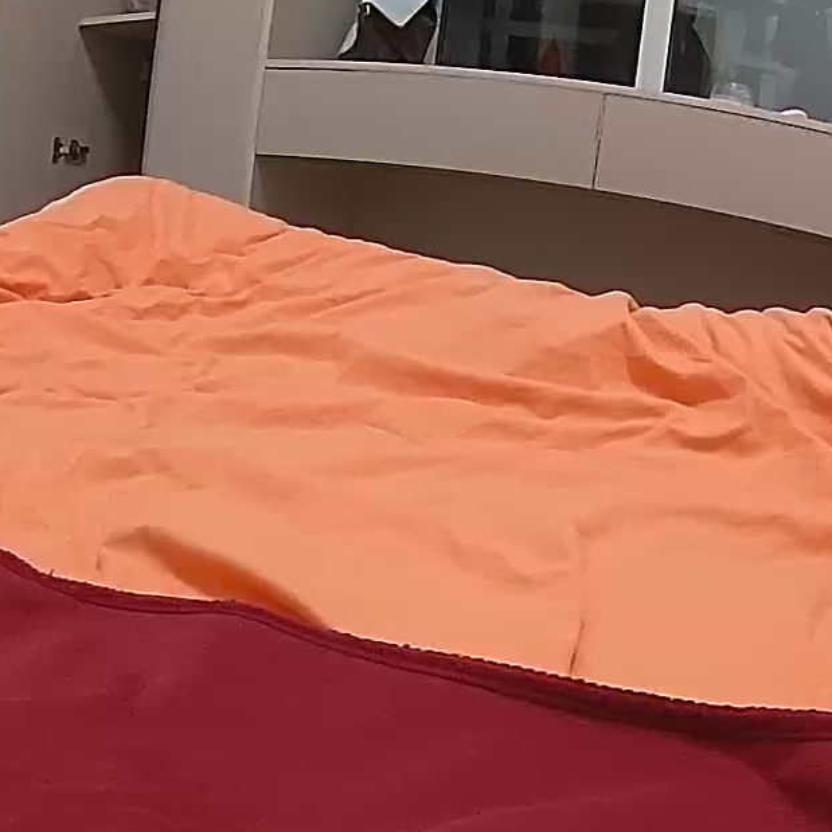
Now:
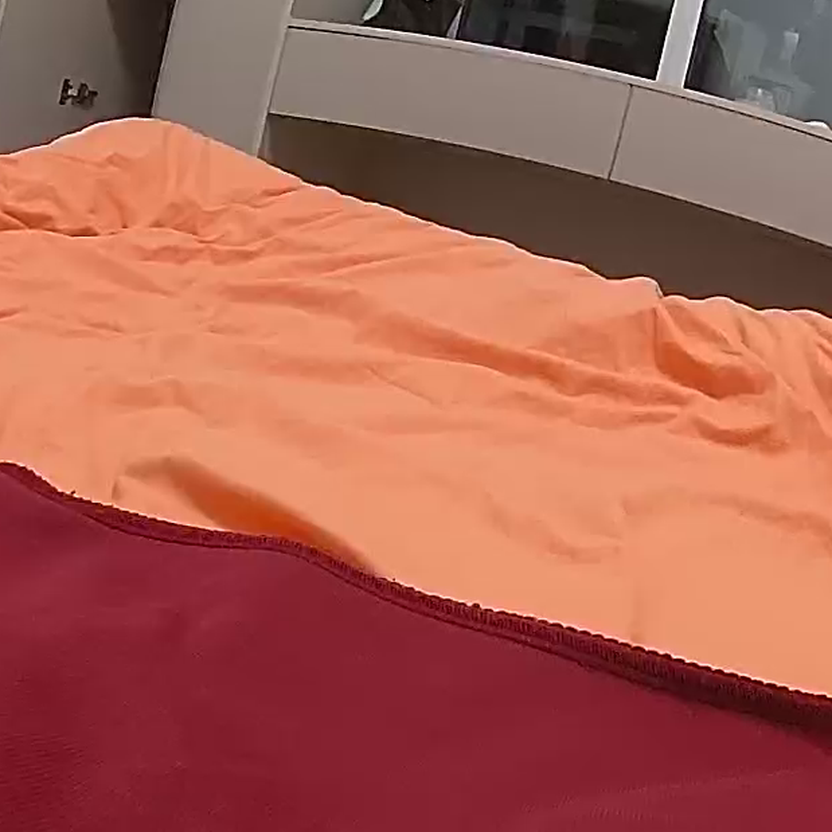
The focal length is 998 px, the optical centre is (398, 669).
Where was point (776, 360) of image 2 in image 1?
[745, 363]
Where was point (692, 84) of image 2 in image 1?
[671, 82]
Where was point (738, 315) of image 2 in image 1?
[709, 320]
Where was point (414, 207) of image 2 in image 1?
[398, 239]
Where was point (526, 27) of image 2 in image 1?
[508, 37]
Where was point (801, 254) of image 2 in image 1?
[793, 243]
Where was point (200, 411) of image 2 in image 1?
[177, 476]
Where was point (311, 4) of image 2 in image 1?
[286, 43]
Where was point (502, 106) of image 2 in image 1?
[481, 127]
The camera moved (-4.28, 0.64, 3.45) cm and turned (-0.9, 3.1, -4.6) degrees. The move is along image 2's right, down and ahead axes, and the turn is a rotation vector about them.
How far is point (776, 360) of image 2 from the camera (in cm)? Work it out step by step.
Same point in image 1: (745, 363)
Lens distortion: too large to triangulate
Estimated depth ≈ 77.7 cm
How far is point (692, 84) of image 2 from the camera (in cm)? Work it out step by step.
Same point in image 1: (671, 82)
Lens distortion: too large to triangulate
Estimated depth ≈ 206.5 cm
